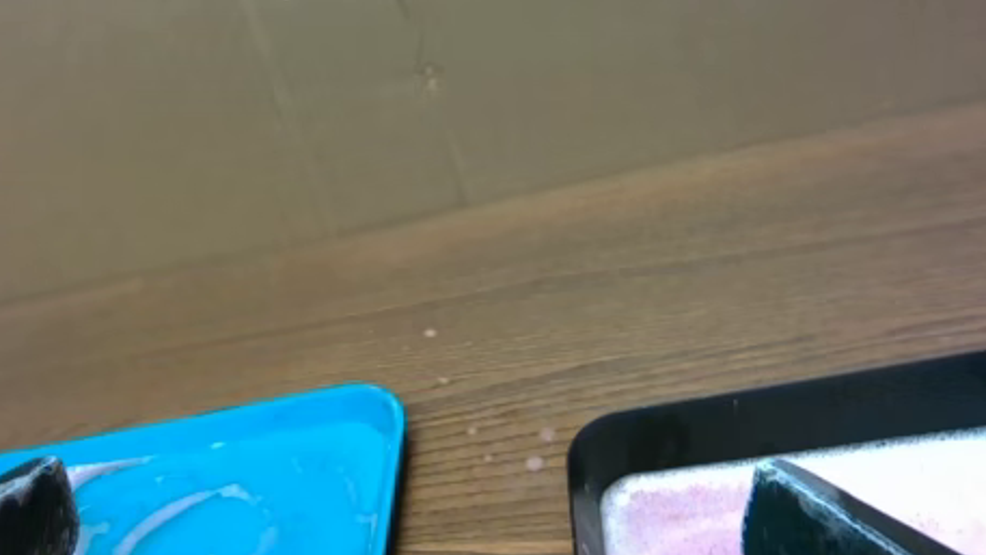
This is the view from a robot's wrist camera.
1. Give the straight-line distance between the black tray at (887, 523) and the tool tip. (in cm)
Looks like 5.6 centimeters.
